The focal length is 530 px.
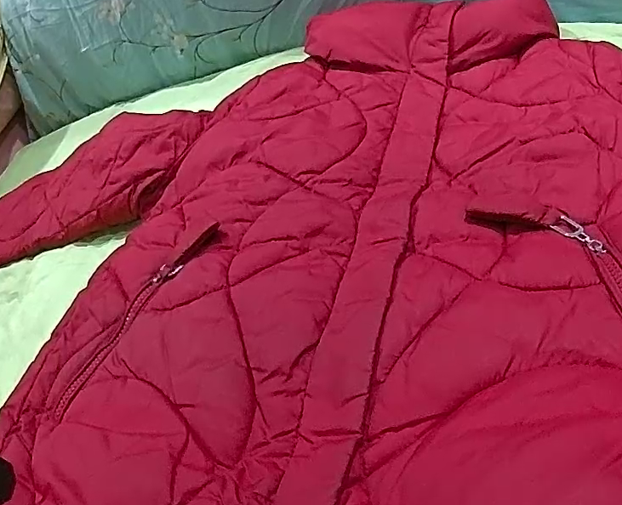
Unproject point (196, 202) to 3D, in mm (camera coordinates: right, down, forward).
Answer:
(-96, -44, 434)

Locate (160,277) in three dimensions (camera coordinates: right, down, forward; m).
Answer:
(-0.110, 0.014, 0.375)

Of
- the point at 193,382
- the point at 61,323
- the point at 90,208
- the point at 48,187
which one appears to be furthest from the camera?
the point at 48,187

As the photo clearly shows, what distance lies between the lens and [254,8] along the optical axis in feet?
2.018

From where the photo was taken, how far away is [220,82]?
66.4 centimetres

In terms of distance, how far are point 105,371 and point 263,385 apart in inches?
4.83

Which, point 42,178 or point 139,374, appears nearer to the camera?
point 139,374

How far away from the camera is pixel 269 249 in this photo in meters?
0.351

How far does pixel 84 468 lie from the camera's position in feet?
0.858

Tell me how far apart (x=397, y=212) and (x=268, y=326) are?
0.377 ft

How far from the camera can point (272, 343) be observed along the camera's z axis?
0.946 feet

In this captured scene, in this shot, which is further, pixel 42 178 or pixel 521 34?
pixel 42 178

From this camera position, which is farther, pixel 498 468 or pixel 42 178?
pixel 42 178

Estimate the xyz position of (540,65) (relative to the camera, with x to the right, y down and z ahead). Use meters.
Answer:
(0.194, -0.182, 0.430)

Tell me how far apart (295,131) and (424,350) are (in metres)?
0.277

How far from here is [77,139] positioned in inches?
29.54

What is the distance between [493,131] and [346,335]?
8.48 inches

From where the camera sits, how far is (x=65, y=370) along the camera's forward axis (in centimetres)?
34.0

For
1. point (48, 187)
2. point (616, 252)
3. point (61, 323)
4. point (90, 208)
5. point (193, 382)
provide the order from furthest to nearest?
point (48, 187), point (90, 208), point (61, 323), point (193, 382), point (616, 252)

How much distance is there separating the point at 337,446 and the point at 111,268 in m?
0.270

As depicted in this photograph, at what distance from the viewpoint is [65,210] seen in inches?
21.22

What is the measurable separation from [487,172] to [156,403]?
0.259 metres

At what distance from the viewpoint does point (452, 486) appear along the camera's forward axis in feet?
0.564
